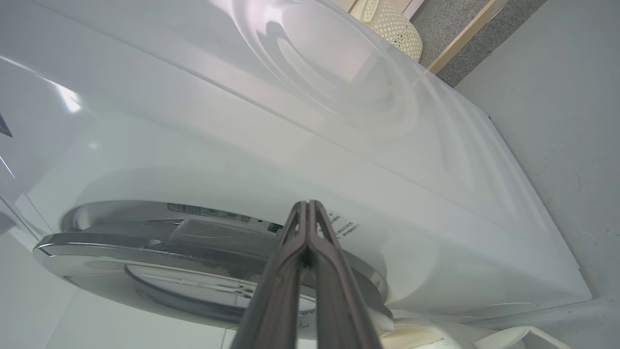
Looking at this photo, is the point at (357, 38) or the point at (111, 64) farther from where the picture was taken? the point at (357, 38)
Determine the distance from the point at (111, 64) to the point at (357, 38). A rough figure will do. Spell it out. thirty-five centimetres
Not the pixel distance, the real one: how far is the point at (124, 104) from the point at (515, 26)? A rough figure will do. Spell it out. eighty-six centimetres
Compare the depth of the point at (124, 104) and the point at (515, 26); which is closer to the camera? the point at (124, 104)
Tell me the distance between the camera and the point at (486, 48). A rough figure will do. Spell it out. sixty-three centimetres
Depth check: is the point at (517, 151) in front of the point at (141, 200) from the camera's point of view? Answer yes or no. no
